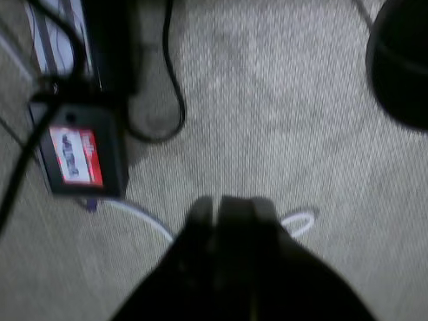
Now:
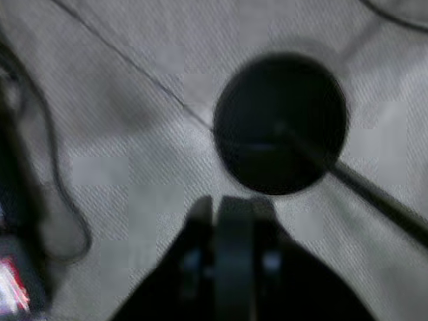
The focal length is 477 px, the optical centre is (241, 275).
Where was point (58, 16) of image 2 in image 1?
out of view
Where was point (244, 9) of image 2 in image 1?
out of view
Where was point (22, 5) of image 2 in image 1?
out of view
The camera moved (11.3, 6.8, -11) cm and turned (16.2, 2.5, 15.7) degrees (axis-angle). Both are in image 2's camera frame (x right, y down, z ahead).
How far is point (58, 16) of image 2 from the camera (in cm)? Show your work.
In image 1: out of view, so can't triangulate
Depth ≈ 30.8 cm
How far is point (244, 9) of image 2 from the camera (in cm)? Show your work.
In image 1: out of view, so can't triangulate
Depth ≈ 31.2 cm
